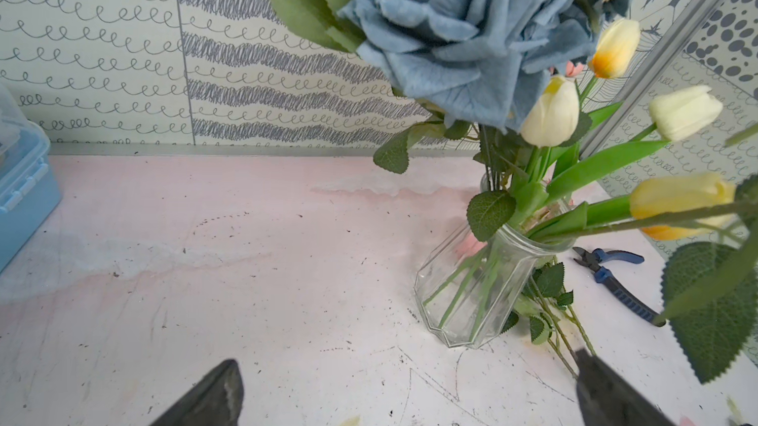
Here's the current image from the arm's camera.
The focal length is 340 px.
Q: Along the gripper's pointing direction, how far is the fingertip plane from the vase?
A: 18.7 centimeters
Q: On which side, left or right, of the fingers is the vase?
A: Right
